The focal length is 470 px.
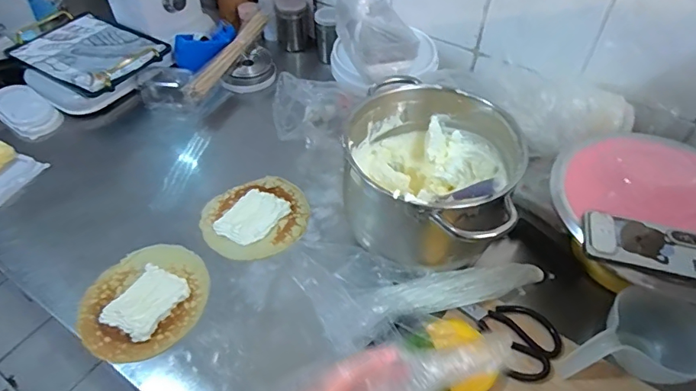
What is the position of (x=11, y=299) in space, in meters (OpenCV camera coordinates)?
(-1.065, 0.328, 1.491)

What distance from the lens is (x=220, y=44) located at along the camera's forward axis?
1.036m

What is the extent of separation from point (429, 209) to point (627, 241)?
0.262 metres

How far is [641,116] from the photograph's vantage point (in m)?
0.780

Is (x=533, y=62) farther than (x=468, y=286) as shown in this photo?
Yes

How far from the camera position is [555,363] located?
0.605 m

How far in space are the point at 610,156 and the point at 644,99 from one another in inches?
7.13

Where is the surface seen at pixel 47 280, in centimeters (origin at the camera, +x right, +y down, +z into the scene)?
(-45.2, 12.8, 71.1)

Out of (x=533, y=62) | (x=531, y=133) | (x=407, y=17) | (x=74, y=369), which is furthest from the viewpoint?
(x=74, y=369)

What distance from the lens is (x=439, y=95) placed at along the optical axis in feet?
2.266

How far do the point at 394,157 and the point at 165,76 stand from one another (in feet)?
1.898

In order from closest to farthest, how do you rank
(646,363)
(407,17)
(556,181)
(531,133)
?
(646,363) → (556,181) → (531,133) → (407,17)

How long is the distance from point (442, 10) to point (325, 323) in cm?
67.5

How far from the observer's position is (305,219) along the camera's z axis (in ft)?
2.582

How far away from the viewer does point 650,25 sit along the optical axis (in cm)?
75.2

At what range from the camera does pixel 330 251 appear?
66.6 centimetres

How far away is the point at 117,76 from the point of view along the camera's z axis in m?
0.948

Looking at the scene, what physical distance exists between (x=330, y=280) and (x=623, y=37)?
629 millimetres

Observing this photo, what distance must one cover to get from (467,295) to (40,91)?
960 millimetres

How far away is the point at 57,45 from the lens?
1038 mm

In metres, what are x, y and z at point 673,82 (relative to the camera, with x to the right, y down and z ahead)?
(0.535, -0.186, 0.779)

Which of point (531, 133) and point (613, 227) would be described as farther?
point (531, 133)
